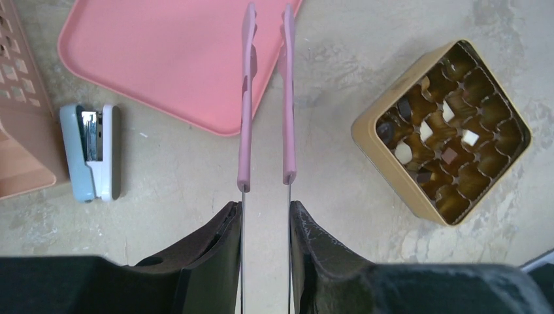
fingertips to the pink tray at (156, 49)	26.8 cm.
